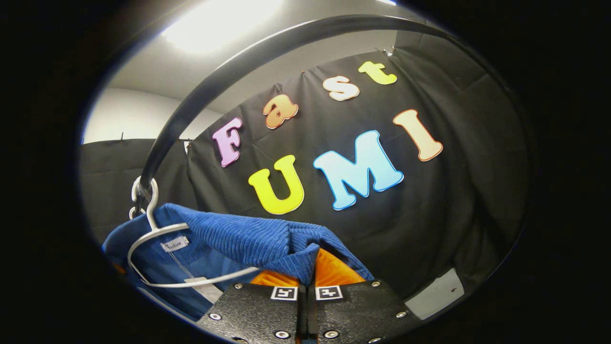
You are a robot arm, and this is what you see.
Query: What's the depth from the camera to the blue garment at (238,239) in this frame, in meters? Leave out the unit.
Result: 0.11
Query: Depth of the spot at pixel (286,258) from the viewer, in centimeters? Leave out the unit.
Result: 9
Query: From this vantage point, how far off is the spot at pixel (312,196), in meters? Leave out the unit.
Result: 0.71
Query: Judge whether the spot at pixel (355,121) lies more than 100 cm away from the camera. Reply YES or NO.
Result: NO
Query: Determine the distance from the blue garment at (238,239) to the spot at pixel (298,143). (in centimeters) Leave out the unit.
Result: 69
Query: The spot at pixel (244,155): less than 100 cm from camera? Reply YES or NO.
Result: YES
